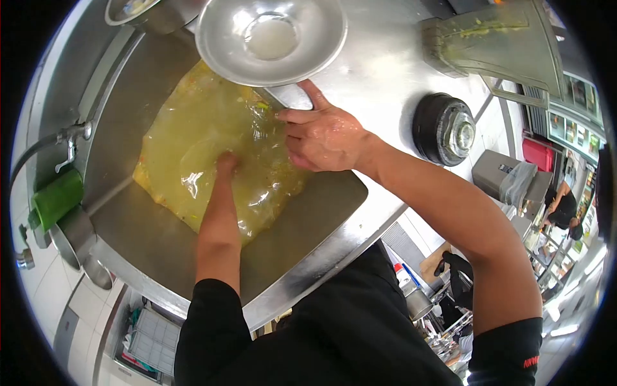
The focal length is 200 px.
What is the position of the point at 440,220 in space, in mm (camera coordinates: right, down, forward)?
(148, 32, 191)

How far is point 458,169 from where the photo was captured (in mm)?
1465

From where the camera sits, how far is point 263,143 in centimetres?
54.0

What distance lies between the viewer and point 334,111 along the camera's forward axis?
0.834ft

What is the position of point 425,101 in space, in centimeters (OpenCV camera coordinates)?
(20.4, -16.4, 28.3)

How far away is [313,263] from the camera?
15.54 inches

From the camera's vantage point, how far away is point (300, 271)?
39.9cm

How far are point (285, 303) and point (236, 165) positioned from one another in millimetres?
401

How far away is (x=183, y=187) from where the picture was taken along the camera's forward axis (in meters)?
0.535

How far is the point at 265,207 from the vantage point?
0.605 m

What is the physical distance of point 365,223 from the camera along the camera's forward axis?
376mm

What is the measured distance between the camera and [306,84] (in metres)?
0.245

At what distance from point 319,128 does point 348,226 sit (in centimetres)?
20.0

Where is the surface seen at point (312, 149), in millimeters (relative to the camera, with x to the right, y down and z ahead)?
(2, -59, 263)

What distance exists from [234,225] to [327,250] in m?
0.196

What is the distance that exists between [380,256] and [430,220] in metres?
0.398
